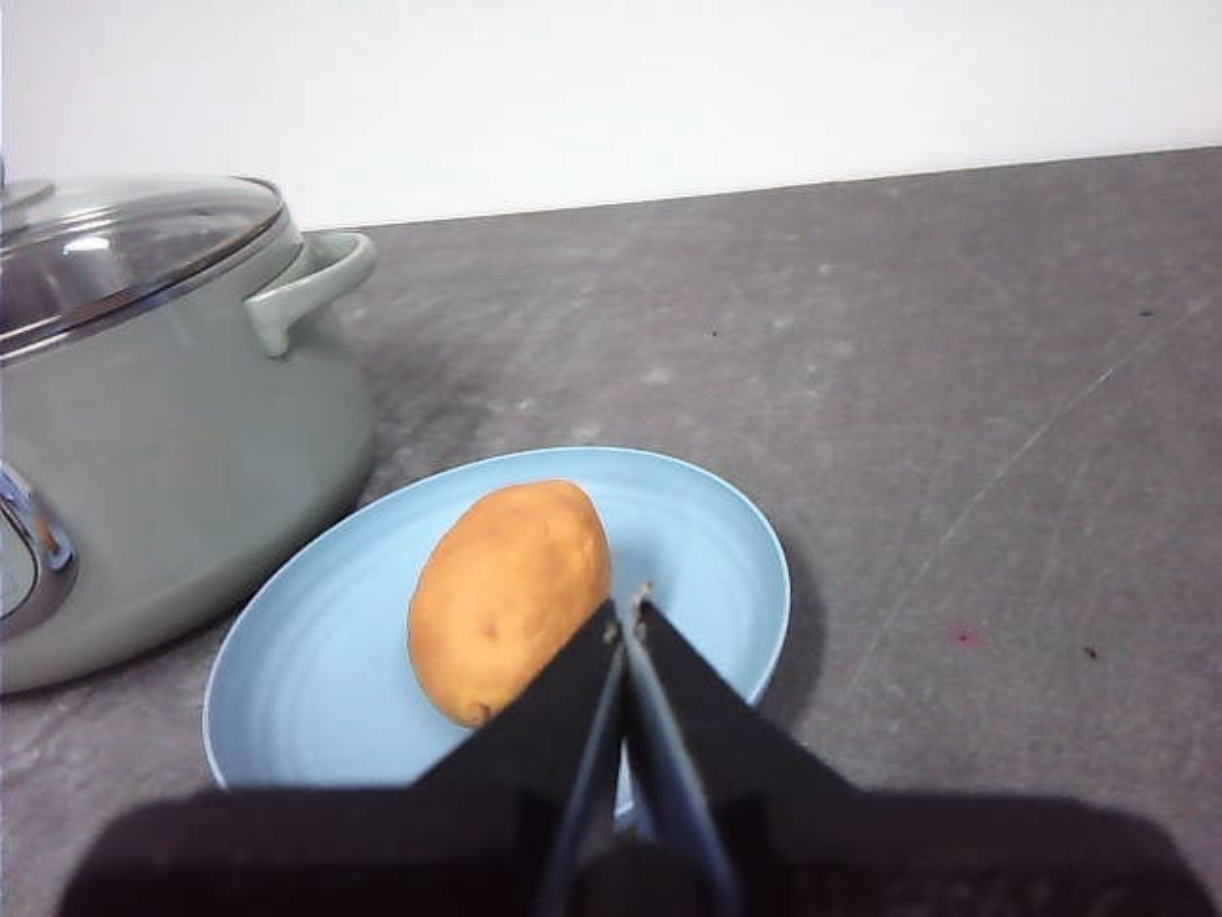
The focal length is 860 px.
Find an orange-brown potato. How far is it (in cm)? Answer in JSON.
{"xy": [516, 577], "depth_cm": 26.0}
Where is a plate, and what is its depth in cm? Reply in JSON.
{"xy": [316, 702], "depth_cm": 30.2}
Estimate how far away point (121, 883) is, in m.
0.052
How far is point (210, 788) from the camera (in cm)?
28.5
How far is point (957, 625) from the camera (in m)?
0.288
